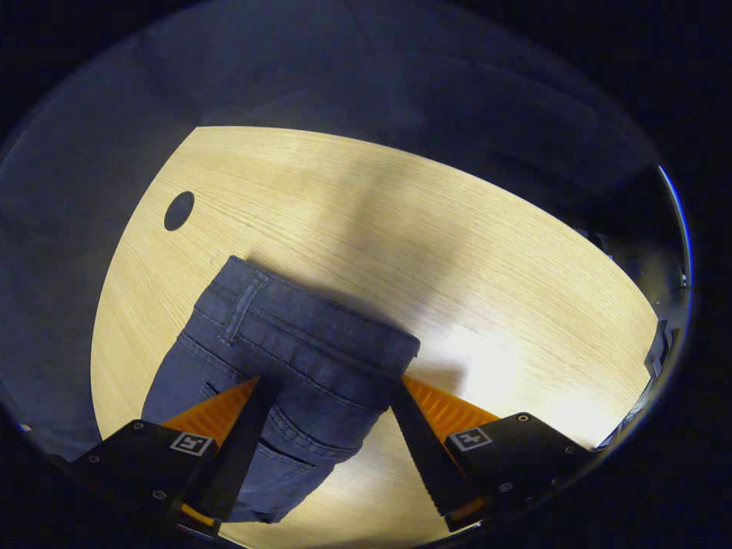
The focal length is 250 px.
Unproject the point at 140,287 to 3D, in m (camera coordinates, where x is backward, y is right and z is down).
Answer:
(-0.203, -0.274, 0.016)

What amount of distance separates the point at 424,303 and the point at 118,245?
1.459ft

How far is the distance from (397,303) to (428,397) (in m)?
0.07

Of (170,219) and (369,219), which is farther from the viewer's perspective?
(170,219)

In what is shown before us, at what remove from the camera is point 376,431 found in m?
0.14

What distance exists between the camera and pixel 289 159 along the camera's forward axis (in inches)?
7.87

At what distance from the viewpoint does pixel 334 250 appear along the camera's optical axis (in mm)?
170

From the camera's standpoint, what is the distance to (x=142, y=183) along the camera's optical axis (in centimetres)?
23.0

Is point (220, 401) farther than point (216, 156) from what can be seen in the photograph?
No

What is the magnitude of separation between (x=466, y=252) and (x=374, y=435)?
15.6cm

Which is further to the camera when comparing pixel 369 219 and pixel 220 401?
pixel 369 219

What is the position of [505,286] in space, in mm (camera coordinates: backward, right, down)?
(-147, 96, 8)

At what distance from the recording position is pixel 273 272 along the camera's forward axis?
17.4 centimetres

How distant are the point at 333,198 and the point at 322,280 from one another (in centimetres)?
7.3

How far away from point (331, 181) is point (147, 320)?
26.5 cm

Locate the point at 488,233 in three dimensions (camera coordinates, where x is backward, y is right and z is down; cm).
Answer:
(-15.7, 8.9, -3.3)

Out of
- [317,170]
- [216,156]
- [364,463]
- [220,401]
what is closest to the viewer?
[220,401]

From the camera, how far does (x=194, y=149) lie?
0.25 m

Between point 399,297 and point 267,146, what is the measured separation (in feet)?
0.72

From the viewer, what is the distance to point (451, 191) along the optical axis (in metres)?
0.17

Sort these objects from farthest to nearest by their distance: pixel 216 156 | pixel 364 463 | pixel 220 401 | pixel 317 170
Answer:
pixel 216 156 → pixel 317 170 → pixel 364 463 → pixel 220 401

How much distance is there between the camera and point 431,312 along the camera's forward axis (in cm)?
15.0

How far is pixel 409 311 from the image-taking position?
152mm
